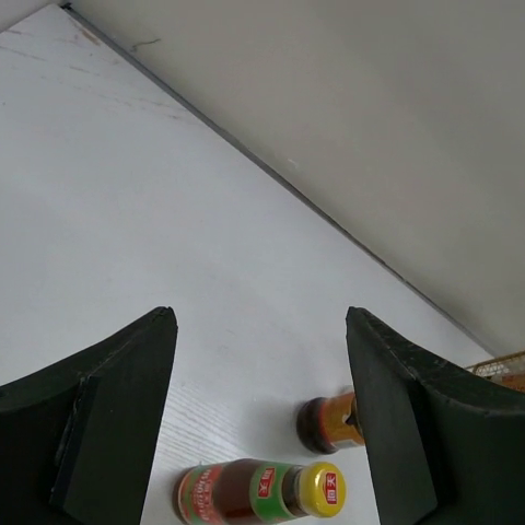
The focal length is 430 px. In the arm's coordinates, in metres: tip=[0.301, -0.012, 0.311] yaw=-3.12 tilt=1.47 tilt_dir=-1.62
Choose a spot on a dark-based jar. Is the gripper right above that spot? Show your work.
Dark-based jar: pixel (328, 422)
Going straight down, the gripper lands at: (59, 441)
Error right in the image ~ 0.256 m
Error up in the image ~ 0.038 m
Image right, in the arm's axes = (cos(yaw), sin(yaw)) = (cos(-3.12), sin(-3.12)) = (-1.000, -0.022)
Image up, in the arm's axes = (-sin(yaw), cos(yaw)) = (0.022, -1.000)
Move = error right * image right + error up * image up = 0.256 * (-1.000, -0.022) + 0.038 * (0.022, -1.000) = (-0.255, -0.044) m
Target = tip + move = (0.301, -0.012) + (-0.255, -0.044) = (0.046, -0.056) m
Length of the move = sqrt((-0.255)**2 + (-0.044)**2) = 0.259 m
Lined up (within 0.02 m)? 0.259 >= 0.02, so no
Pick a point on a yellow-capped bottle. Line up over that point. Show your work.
Yellow-capped bottle: pixel (258, 493)
Going straight down, the gripper lands at: (59, 441)
Error right in the image ~ 0.117 m
Error up in the image ~ -0.042 m
Image right, in the arm's axes = (cos(yaw), sin(yaw)) = (cos(-3.12), sin(-3.12)) = (-1.000, -0.022)
Image up, in the arm's axes = (-sin(yaw), cos(yaw)) = (0.022, -1.000)
Move = error right * image right + error up * image up = 0.117 * (-1.000, -0.022) + (-0.042) * (0.022, -1.000) = (-0.118, 0.039) m
Target = tip + move = (0.301, -0.012) + (-0.118, 0.039) = (0.183, 0.027) m
Length of the move = sqrt((-0.118)**2 + 0.039**2) = 0.124 m
Lined up already (within 0.02 m)? 0.124 >= 0.02, so no
